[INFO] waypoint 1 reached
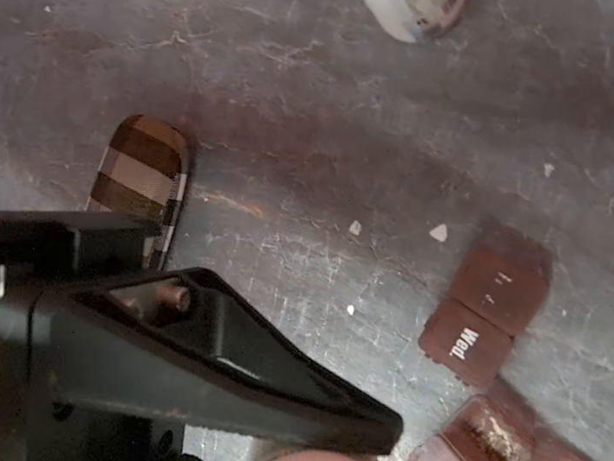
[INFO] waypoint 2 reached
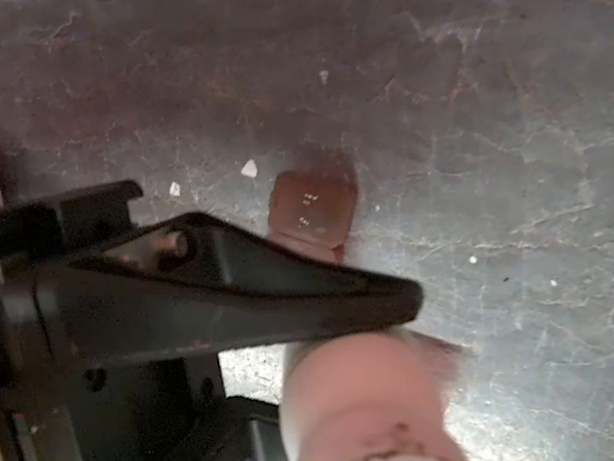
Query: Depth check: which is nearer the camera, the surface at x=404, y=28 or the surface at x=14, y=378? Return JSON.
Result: {"estimate": "surface at x=14, y=378"}
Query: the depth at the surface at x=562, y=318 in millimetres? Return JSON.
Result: {"estimate_mm": 278}
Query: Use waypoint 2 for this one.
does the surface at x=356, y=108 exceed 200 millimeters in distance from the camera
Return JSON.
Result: {"estimate": true}
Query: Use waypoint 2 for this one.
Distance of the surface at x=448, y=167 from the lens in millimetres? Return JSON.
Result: {"estimate_mm": 289}
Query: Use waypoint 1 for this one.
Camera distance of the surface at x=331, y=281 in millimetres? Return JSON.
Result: {"estimate_mm": 339}
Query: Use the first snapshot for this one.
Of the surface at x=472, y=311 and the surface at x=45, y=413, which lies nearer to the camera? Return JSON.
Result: {"estimate": "surface at x=45, y=413"}
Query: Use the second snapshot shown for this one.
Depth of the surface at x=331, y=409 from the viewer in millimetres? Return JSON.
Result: {"estimate_mm": 100}
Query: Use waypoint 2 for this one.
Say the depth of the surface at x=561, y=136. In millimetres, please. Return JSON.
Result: {"estimate_mm": 272}
